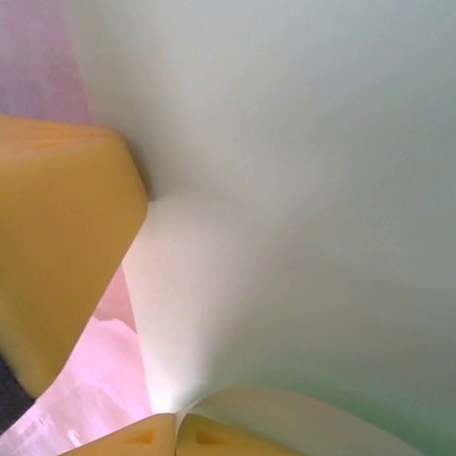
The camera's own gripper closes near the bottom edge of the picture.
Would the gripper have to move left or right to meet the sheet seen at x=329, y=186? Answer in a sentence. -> Relative to the gripper, the sheet seen at x=329, y=186 is on the right.
